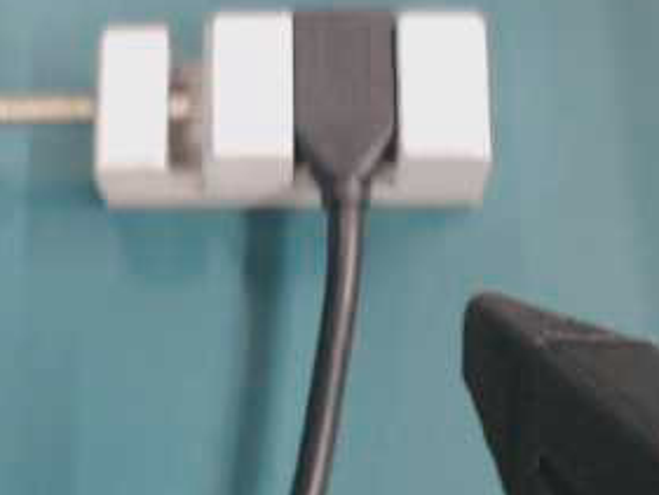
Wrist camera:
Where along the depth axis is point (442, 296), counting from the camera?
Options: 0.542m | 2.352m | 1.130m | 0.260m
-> 0.260m
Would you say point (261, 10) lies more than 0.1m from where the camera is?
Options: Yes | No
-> Yes
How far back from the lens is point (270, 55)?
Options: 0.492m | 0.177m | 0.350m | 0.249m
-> 0.249m
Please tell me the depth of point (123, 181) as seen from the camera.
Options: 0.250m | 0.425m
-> 0.250m
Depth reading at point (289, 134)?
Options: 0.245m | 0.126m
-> 0.245m
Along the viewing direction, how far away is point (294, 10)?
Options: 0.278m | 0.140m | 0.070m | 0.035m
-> 0.278m
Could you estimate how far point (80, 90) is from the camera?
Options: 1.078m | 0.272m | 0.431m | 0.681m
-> 0.272m
